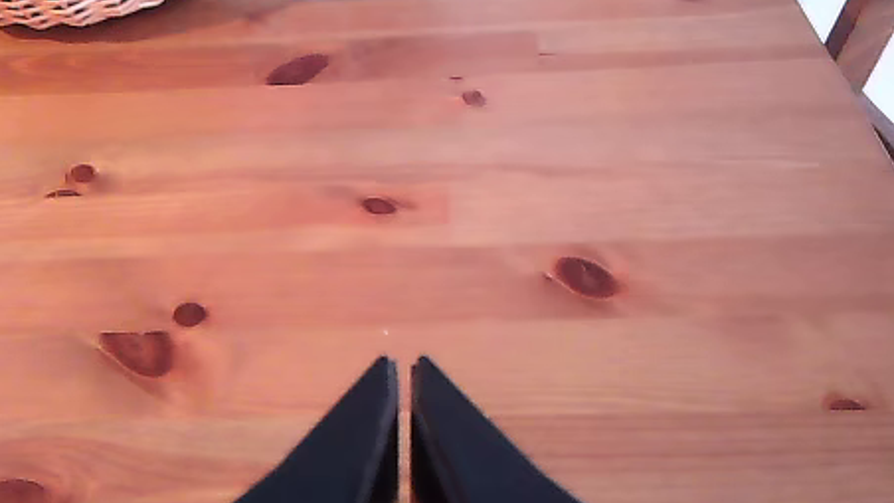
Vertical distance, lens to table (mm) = 298
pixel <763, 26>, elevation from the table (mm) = 0
